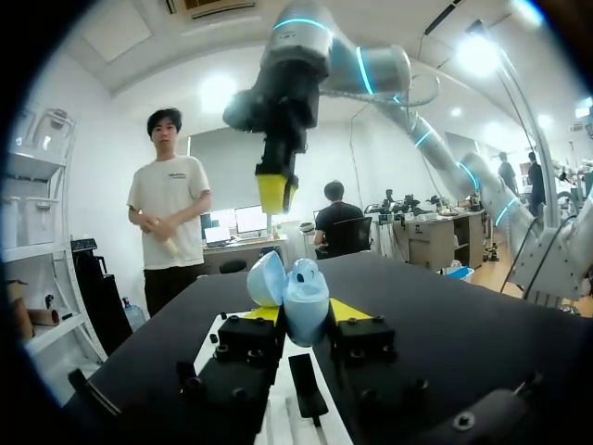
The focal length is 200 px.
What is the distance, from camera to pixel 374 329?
0.073 m

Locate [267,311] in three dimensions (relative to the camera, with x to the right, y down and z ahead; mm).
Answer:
(-21, 46, 98)

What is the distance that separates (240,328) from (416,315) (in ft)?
0.893

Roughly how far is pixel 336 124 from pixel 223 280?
2949mm

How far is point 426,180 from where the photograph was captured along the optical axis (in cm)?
286.0

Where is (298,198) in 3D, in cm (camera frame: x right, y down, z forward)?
(-9.1, -39.3, 271.9)

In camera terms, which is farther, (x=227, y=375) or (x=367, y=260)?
(x=367, y=260)

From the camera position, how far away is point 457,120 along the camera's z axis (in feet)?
8.322

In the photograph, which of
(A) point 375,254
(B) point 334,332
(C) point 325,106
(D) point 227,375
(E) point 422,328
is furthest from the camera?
(C) point 325,106

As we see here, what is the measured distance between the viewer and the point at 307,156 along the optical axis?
2735 millimetres

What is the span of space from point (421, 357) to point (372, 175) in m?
2.958

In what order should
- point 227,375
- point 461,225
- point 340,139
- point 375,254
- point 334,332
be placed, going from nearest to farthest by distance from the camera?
point 227,375 < point 334,332 < point 375,254 < point 461,225 < point 340,139

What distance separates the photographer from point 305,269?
0.365ft

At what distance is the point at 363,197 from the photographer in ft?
9.216

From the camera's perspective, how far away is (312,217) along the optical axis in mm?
2733

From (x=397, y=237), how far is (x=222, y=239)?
2.004 meters

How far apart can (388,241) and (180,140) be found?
349.3 centimetres

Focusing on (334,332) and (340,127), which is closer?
(334,332)

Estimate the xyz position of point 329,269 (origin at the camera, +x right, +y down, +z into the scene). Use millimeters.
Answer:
(74, 131, 591)

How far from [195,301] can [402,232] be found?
200.3cm

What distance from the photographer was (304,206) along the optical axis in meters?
2.725

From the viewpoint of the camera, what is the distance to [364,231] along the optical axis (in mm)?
1635

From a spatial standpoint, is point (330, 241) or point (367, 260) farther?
point (330, 241)
